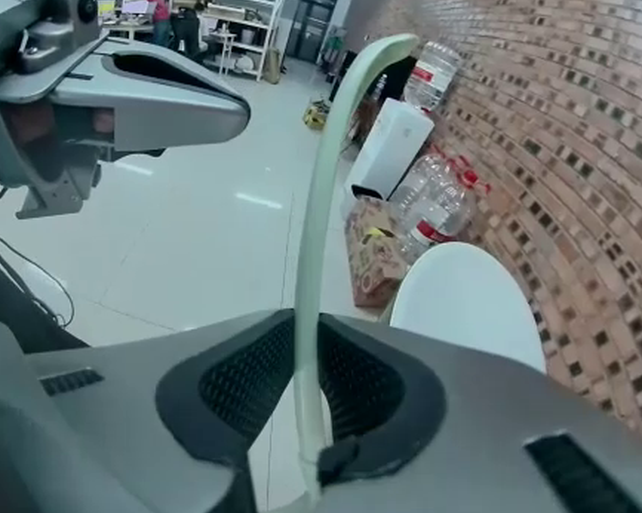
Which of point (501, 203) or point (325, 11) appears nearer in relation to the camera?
point (501, 203)

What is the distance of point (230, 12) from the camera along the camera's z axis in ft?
7.075

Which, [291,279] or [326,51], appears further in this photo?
[326,51]

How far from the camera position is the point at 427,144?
1.409m

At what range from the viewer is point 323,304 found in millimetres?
1191

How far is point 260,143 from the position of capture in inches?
75.30

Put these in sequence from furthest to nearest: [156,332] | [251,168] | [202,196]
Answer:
[251,168], [202,196], [156,332]

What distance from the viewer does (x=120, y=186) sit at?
3.519 feet

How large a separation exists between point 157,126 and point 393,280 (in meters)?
1.068

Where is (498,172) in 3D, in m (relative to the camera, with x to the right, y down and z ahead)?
(0.870, -0.355, 0.882)

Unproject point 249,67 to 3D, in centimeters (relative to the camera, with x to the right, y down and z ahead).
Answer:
(-126.7, -328.6, 295.6)

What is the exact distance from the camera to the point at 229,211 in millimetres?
1307

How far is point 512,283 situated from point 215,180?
1725 mm

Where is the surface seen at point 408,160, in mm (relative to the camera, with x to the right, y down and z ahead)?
(634, -653, 1444)

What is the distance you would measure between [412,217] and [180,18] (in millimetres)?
3654

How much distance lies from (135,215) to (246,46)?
3787mm

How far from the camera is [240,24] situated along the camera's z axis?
2466 mm

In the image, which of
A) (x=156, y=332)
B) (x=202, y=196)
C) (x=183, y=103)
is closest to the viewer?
(x=183, y=103)

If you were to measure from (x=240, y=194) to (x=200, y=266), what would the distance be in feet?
1.985

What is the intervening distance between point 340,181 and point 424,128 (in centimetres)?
89.9

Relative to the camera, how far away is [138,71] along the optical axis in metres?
0.080

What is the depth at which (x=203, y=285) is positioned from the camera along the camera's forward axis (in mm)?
1001

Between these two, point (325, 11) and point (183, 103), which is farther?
point (325, 11)
